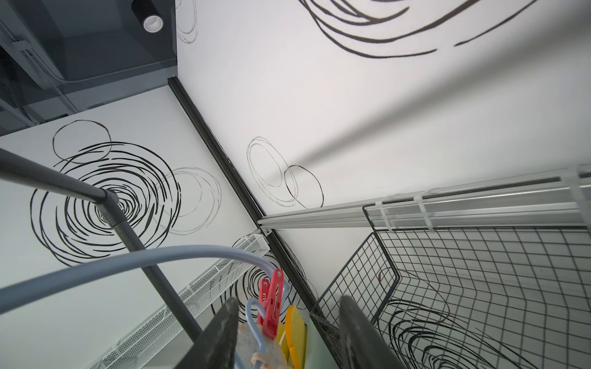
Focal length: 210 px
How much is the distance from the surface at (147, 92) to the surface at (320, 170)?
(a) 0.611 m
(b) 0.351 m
(a)
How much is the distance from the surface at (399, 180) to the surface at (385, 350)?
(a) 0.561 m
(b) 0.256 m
(b)
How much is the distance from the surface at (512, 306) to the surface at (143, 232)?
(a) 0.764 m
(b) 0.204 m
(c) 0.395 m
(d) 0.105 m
(a)
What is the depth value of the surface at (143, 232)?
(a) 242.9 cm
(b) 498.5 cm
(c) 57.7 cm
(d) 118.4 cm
(c)
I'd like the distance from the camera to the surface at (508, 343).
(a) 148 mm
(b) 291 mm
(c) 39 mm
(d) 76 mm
(b)
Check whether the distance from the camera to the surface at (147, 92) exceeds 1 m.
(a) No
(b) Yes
(a)
